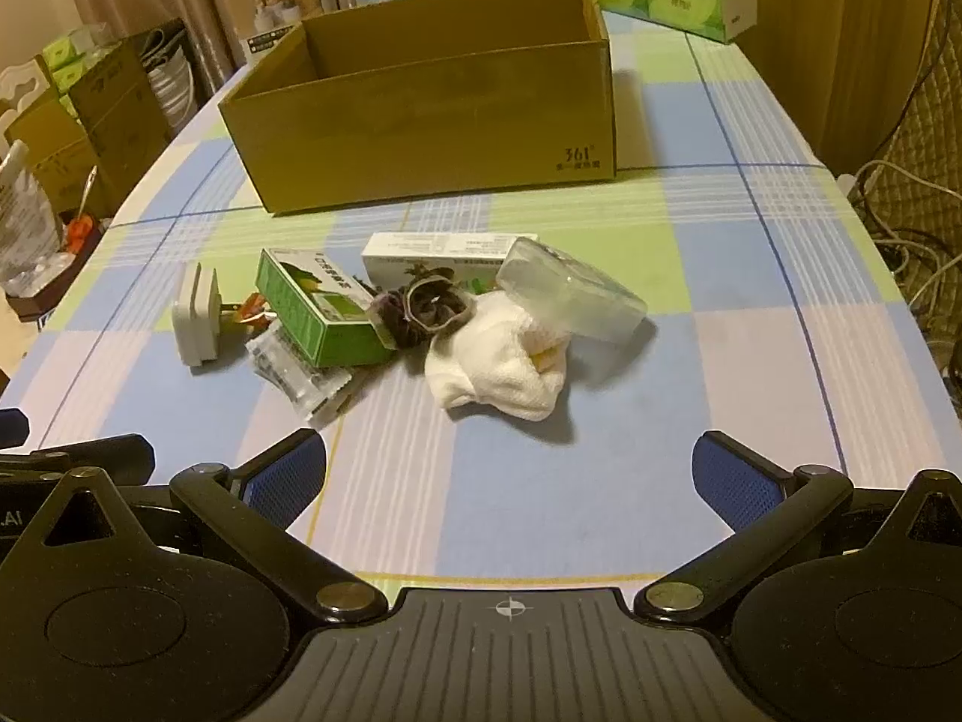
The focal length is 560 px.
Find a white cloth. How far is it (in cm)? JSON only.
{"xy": [504, 358], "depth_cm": 28.5}
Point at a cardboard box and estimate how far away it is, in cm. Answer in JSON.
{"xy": [483, 88], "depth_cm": 40.7}
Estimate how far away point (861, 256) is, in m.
0.366
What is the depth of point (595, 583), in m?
0.246
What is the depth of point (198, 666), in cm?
4.1
